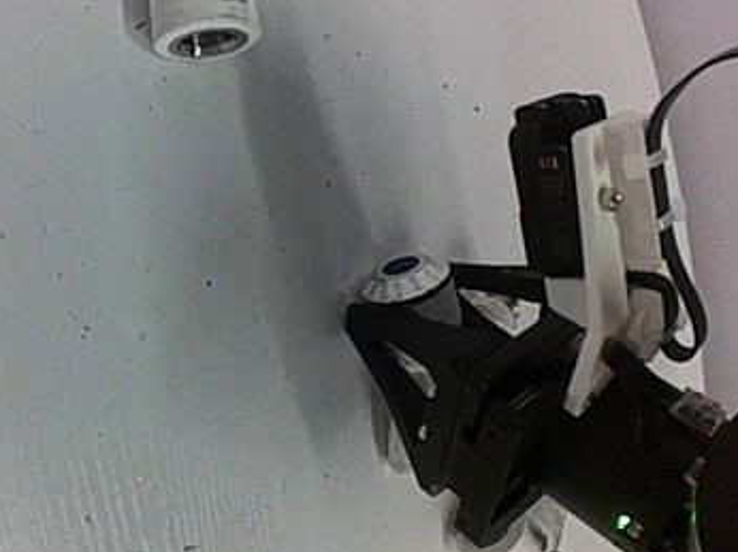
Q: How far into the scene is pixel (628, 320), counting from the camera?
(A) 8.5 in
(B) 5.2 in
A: A
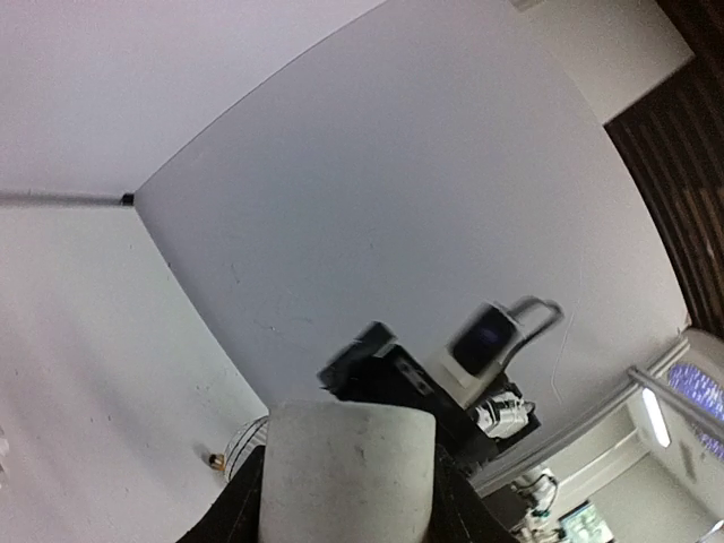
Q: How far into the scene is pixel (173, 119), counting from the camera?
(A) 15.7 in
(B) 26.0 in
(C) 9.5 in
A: B
